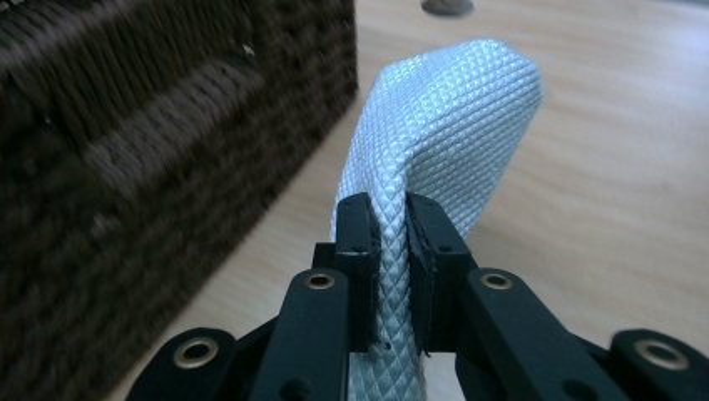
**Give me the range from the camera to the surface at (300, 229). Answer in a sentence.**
The z-distance from the camera to the surface at (300, 229) is 7.8 in.

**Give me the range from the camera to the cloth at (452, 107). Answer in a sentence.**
The z-distance from the camera to the cloth at (452, 107) is 4.1 in.

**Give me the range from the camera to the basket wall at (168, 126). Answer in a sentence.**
The z-distance from the camera to the basket wall at (168, 126) is 5.2 in.

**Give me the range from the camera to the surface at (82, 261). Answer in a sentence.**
The z-distance from the camera to the surface at (82, 261) is 4.8 in.

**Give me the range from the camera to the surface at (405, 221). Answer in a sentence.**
The z-distance from the camera to the surface at (405, 221) is 3.7 in.

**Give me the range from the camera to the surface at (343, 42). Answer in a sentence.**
The z-distance from the camera to the surface at (343, 42) is 8.6 in.

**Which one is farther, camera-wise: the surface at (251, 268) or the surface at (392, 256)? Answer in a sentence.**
For the surface at (251, 268) versus the surface at (392, 256), the deeper object is the surface at (251, 268).

